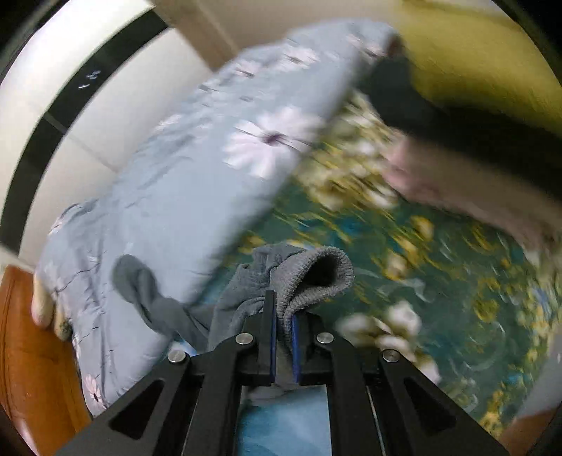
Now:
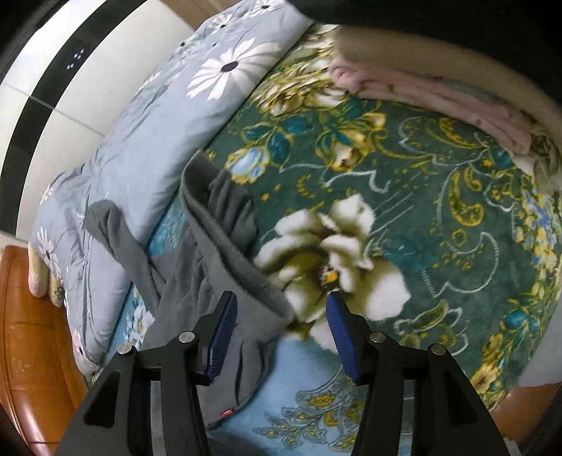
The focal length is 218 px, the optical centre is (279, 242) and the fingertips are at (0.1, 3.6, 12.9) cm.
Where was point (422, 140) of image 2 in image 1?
[458, 248]
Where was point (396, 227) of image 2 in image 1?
[435, 329]
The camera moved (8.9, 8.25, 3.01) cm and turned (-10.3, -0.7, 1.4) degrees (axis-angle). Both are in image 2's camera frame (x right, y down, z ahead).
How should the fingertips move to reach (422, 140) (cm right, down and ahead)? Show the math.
Match in image 1: (458, 248)
Lens distortion: too large to triangulate
Depth ≈ 19.1 cm
Right of the camera ≈ 16.5 cm
Down from the camera ≈ -12.0 cm
Offset = (right, down, depth) - fingertips = (16.5, -12.0, 19.1) - (0.1, 3.6, 12.9) = (16.4, -15.6, 6.2) cm
Between the fingers? no
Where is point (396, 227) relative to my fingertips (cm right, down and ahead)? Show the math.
Match in image 1: (435, 329)
Lens distortion: too large to triangulate
Depth ≈ 19.5 cm
Right of the camera ≈ 11.6 cm
Down from the camera ≈ -1.5 cm
Offset = (right, down, depth) - fingertips = (11.6, -1.5, 19.5) - (0.1, 3.6, 12.9) = (11.5, -5.1, 6.6) cm
Between the fingers? no
